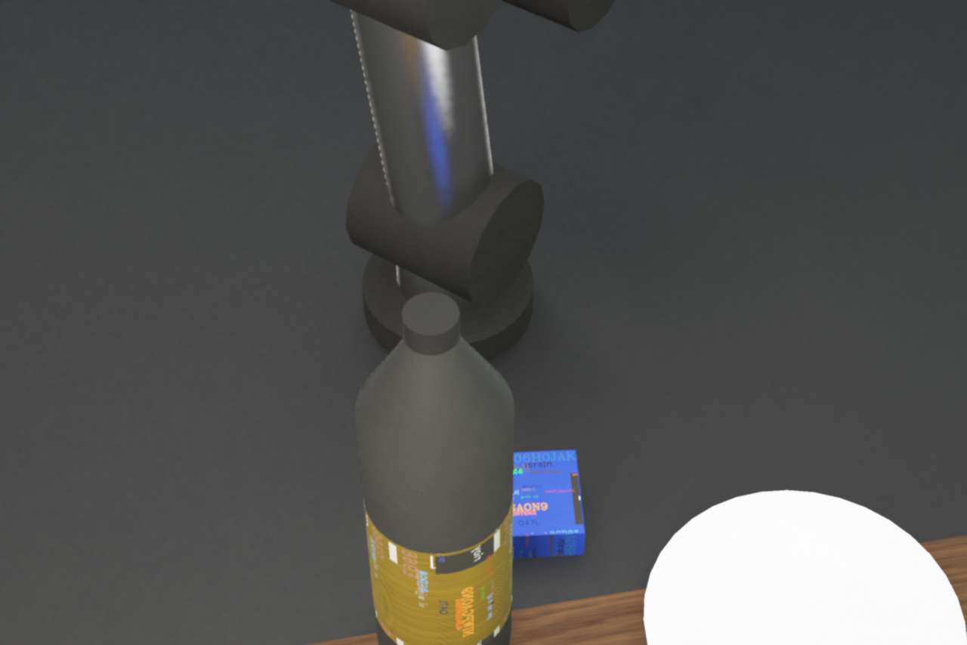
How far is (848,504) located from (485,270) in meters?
0.297

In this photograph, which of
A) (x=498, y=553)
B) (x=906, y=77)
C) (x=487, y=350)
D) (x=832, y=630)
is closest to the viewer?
(x=498, y=553)

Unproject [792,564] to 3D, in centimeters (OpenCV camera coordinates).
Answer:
(20.8, 16.3, 113.0)

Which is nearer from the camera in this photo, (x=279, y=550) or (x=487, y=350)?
(x=279, y=550)

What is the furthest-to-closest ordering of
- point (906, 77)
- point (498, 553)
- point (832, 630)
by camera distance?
point (906, 77), point (832, 630), point (498, 553)

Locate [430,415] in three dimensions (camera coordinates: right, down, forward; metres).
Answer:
(-0.028, 0.049, 0.887)

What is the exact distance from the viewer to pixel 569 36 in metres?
1.508

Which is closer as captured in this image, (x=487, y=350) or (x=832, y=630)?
(x=832, y=630)

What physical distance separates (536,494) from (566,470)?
0.095ft

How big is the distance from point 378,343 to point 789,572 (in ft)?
1.146

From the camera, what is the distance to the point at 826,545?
3.726 ft

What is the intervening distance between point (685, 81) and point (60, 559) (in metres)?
0.677

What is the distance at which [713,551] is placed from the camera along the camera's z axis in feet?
3.704

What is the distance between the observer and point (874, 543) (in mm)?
1131

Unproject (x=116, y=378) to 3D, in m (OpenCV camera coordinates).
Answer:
(-0.272, 0.041, 1.247)

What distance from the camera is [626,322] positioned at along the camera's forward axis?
50.45 inches

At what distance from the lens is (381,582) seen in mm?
1010

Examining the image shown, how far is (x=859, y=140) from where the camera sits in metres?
1.415

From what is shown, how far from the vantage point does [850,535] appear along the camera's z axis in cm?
113.6

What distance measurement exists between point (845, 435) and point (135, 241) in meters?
0.572

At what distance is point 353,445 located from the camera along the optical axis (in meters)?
1.204

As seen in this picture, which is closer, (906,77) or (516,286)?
(516,286)

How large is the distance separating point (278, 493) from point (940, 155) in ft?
2.057
